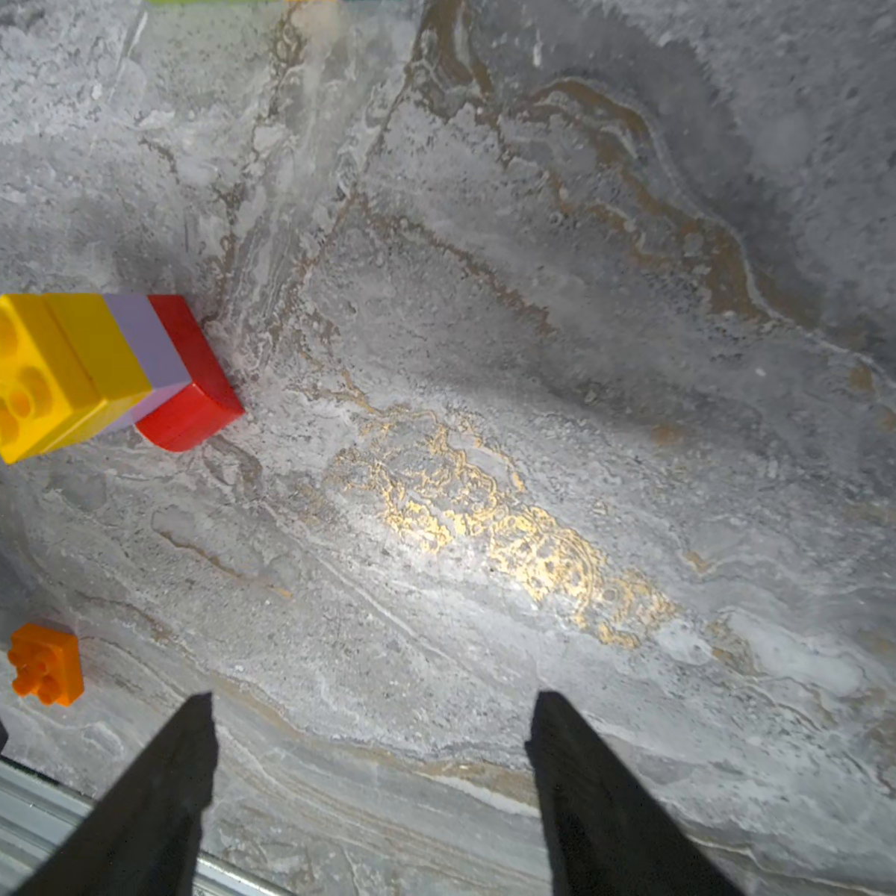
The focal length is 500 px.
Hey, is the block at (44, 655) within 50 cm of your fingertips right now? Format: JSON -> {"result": true}
